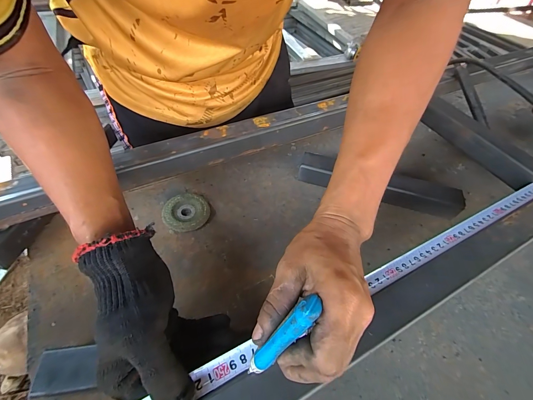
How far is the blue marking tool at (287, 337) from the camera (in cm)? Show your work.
Edge pixels: (317, 294), (249, 373)
True span across the line of sight ≈ 7.3 cm
Span in the image = sqrt((317 - 249)^2 + (373 - 294)^2) = 104 px
Focal length ≈ 270 px
Distance from the camera = focal length * true span / span in the image = 270 * 7.3 / 104 = 19.0 cm
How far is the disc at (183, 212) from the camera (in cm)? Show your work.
Edge pixels: (161, 212), (210, 212)
True span across the line of sight ≈ 7.9 cm
Span in the image = 210 - 161 = 49 px
Distance from the camera = focal length * true span / span in the image = 270 * 7.9 / 49 = 43.5 cm
